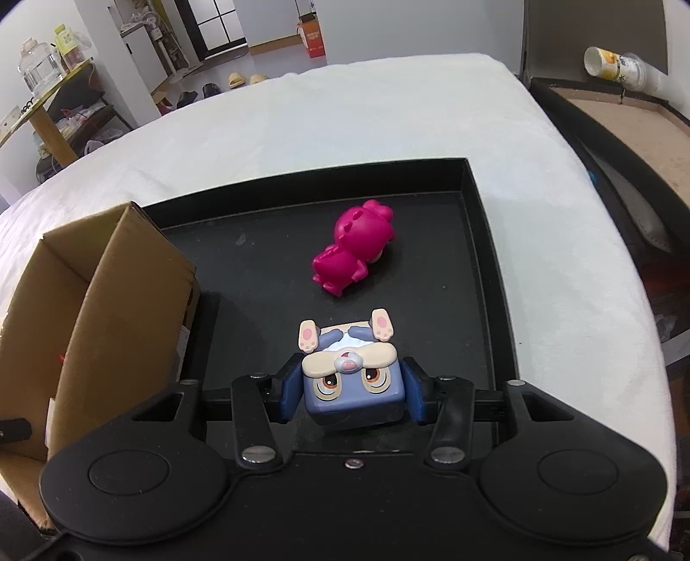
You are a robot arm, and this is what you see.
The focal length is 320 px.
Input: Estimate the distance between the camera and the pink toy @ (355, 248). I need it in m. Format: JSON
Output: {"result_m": 0.193}
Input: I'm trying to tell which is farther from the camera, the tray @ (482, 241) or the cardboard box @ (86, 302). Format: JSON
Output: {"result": "tray"}
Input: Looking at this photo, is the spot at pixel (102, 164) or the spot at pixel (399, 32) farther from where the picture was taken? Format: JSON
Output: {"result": "spot at pixel (399, 32)"}
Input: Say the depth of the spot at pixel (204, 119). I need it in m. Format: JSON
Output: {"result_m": 0.425}
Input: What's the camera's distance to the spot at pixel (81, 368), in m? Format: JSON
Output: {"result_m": 0.111}
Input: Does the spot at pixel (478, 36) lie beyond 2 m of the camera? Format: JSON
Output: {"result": false}
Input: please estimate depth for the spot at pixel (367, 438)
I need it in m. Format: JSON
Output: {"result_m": 0.162}
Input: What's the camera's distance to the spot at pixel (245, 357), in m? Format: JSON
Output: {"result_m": 0.198}
